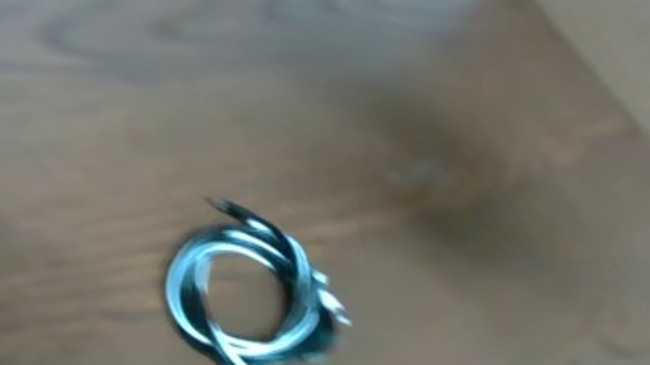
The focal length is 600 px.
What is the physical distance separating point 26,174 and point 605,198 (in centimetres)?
67.2

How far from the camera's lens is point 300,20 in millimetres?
658

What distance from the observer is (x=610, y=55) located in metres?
0.971

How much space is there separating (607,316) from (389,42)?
1.243 ft

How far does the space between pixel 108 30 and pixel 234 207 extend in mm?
199

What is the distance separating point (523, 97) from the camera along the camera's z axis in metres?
0.818

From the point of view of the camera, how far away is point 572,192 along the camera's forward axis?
74.8 cm

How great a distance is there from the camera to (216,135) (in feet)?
1.639

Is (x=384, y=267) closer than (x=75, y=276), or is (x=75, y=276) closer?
(x=75, y=276)

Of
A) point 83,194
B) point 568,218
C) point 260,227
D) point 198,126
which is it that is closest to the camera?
point 83,194

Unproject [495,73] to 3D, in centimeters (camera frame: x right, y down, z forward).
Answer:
(21.5, -13.8, 81.6)

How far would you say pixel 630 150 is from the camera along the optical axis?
0.894 metres

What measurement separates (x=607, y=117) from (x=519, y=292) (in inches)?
16.97

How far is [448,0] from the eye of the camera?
865mm

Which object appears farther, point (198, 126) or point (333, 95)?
point (333, 95)

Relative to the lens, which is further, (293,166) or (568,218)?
(568,218)

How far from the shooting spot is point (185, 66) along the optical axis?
527 mm

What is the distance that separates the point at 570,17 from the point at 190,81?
2.317 ft

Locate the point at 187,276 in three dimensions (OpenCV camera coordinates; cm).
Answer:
(-9.5, 6.4, 39.4)

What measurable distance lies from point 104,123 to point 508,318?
1.296ft

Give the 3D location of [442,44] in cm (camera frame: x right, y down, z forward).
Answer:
(14.4, -17.1, 78.9)

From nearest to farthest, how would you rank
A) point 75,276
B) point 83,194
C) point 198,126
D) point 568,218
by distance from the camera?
point 75,276, point 83,194, point 198,126, point 568,218

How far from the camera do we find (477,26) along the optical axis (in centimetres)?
86.4
